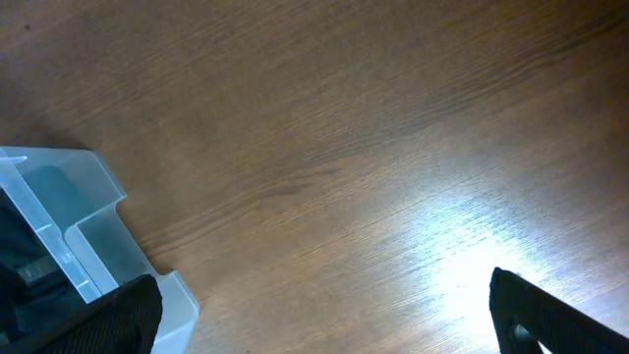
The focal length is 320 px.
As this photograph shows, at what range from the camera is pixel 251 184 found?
369 mm

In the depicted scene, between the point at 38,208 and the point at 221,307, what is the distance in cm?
22.7

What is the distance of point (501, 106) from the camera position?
0.361 metres

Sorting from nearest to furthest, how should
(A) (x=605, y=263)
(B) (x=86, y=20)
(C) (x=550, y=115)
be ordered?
1. (B) (x=86, y=20)
2. (C) (x=550, y=115)
3. (A) (x=605, y=263)

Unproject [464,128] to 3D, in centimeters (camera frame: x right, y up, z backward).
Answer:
(17.5, 5.4, -36.4)

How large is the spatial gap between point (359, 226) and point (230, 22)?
27.1 cm

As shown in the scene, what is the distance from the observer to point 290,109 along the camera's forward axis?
358 mm

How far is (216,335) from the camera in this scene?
1.299 feet

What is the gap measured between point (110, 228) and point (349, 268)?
273mm

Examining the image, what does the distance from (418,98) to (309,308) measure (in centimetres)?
28.1

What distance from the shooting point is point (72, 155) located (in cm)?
32.3

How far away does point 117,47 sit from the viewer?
1.131 ft

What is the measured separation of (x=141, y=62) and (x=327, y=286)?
33.5 cm

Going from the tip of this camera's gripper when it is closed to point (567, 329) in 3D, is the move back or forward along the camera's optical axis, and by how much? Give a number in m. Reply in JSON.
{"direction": "back", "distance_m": 0.030}

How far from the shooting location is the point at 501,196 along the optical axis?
377 millimetres

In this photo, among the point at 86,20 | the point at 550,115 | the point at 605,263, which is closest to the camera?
the point at 86,20

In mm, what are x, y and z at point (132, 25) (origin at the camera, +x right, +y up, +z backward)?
(-194, 163, -342)

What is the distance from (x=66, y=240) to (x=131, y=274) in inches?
4.12

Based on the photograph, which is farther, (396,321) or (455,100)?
(396,321)

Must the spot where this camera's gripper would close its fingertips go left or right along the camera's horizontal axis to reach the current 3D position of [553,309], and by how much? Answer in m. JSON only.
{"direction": "right", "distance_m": 0.054}

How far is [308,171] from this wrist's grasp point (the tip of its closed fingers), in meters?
0.276

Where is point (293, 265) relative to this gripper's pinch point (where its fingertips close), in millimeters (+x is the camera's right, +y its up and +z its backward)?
(-22, -74, -290)

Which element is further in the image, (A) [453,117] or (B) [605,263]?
(B) [605,263]

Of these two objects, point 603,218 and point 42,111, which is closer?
point 42,111

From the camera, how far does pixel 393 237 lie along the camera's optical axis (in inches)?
15.03

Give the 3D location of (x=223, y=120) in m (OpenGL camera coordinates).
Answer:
(-0.099, 0.062, -0.358)

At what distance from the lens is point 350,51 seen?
0.350m
